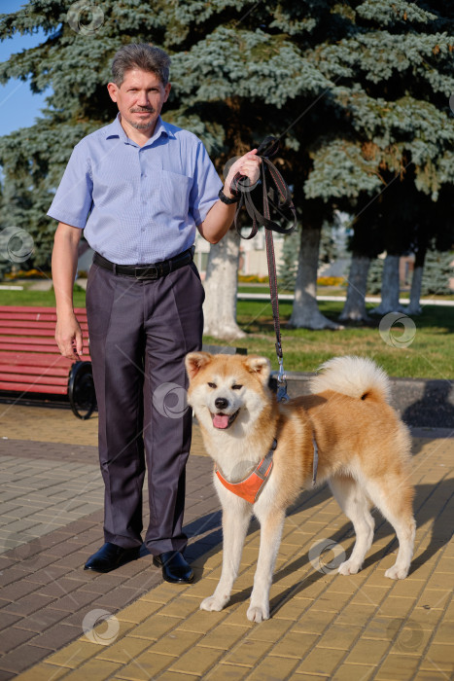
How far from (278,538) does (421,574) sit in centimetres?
105

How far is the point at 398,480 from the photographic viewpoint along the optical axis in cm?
393

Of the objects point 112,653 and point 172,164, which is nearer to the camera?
point 112,653

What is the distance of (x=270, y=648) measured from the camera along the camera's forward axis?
10.2 feet

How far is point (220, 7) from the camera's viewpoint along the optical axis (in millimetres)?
13453

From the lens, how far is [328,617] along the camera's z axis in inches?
136

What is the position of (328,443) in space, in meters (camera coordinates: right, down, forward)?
(0.54, 0.55, 3.83)

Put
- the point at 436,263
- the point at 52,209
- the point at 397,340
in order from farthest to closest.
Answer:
1. the point at 436,263
2. the point at 397,340
3. the point at 52,209

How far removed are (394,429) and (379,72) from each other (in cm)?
1210

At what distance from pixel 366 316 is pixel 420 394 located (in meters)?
15.7

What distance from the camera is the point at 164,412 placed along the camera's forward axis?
13.2 feet

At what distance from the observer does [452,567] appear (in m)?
4.12

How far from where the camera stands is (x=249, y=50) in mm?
13117

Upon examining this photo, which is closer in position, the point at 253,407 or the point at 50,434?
the point at 253,407

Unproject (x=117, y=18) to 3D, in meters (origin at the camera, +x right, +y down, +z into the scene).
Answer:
(-2.05, -5.99, 13.38)

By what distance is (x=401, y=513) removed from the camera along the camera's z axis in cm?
393

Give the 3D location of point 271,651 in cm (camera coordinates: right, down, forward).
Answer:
(19, 134, 309)

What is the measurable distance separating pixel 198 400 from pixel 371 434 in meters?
1.04

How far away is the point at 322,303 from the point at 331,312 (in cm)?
768

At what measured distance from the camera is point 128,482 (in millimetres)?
4129

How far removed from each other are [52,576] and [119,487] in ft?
1.94

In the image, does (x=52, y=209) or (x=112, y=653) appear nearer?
(x=112, y=653)

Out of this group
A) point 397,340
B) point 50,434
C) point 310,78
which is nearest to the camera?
point 50,434
